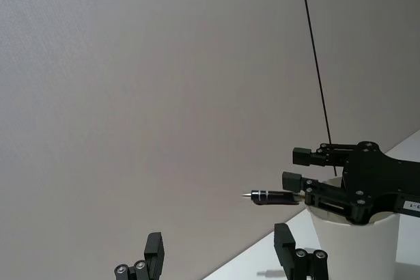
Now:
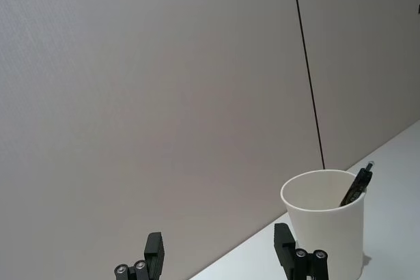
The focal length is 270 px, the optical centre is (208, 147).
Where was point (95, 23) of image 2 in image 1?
[105, 29]
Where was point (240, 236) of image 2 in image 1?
[249, 240]
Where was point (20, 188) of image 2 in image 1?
[32, 192]
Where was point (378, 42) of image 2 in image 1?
[391, 42]
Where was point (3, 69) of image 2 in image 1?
[16, 76]
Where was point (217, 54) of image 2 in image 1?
[225, 57]
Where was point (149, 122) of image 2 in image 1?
[158, 126]
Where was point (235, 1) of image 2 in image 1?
[243, 4]
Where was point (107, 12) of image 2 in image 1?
[116, 18]
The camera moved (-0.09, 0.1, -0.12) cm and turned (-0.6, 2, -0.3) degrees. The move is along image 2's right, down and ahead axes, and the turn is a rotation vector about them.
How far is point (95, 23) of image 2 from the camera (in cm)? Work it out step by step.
Same point in image 1: (105, 29)
Lens distortion: small
Without the rotation = (105, 29) rotated by (0.6, -2, 0.3) degrees = (94, 23)
Parallax in x = 94 - 95 = -1 px, too small to triangulate
Depth ≈ 28.9 cm
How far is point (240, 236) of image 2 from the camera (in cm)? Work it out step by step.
Same point in image 1: (249, 240)
Lens distortion: small
Without the rotation = (249, 240) rotated by (0.6, -2, 0.3) degrees = (239, 237)
Parallax in x = 239 - 240 = -1 px, too small to triangulate
Depth ≈ 42.4 cm
